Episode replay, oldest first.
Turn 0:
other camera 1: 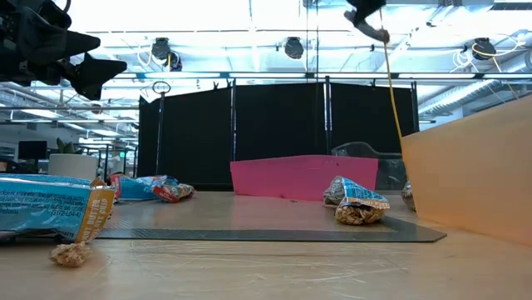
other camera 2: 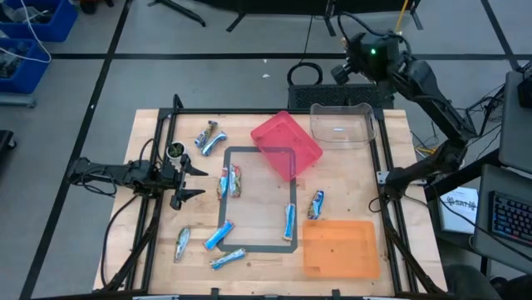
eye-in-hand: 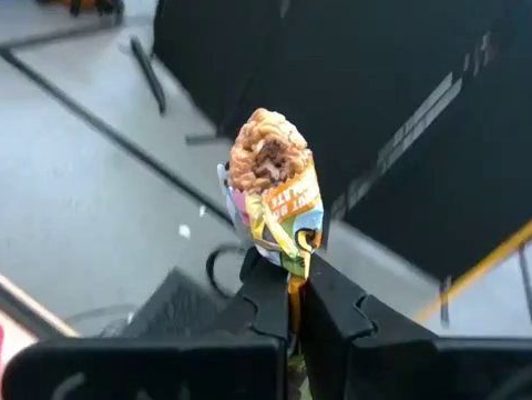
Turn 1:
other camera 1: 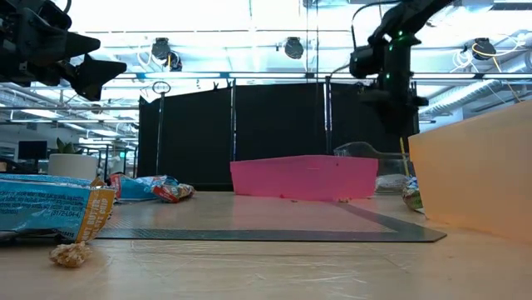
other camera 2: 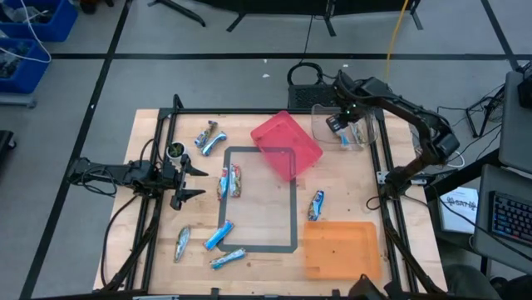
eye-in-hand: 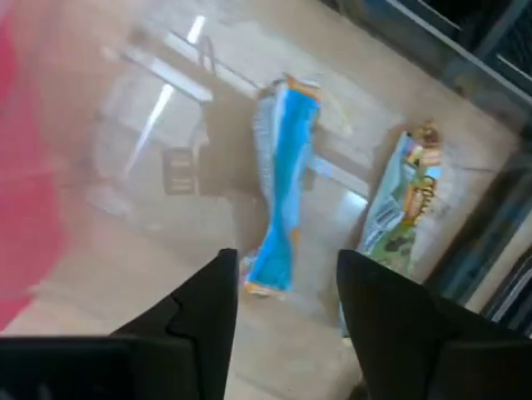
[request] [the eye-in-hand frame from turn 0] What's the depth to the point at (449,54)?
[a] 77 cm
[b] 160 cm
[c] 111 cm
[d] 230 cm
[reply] [b]
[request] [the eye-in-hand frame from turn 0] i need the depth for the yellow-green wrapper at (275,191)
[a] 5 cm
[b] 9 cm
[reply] [b]
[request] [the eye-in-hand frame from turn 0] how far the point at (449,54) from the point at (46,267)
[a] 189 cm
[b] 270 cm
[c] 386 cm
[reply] [a]
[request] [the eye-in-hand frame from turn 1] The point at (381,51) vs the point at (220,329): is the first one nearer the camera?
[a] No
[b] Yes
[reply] [a]
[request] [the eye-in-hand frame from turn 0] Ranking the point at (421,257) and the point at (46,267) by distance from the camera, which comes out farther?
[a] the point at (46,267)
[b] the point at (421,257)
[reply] [b]
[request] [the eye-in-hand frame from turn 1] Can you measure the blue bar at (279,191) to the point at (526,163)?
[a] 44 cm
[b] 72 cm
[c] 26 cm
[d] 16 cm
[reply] [d]
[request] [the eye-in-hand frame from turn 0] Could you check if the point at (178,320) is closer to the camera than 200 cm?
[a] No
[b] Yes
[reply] [b]
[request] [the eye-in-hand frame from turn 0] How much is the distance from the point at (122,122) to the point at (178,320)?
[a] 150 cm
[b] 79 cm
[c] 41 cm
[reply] [a]
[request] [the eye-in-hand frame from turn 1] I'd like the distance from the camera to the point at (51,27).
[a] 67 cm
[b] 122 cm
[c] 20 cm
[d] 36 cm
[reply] [c]
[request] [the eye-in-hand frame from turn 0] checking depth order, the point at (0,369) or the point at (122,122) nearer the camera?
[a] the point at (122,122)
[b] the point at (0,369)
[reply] [b]
